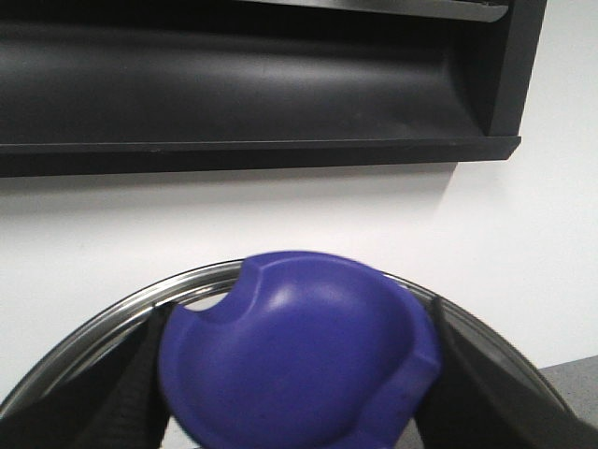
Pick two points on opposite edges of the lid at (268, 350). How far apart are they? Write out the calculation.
Physical size ≈ 5.6 cm
Edges: (161, 350), (438, 350)
Size in the image = 438 - 161 = 277 px
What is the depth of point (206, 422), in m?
0.09
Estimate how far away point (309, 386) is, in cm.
10.3
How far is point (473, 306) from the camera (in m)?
0.53
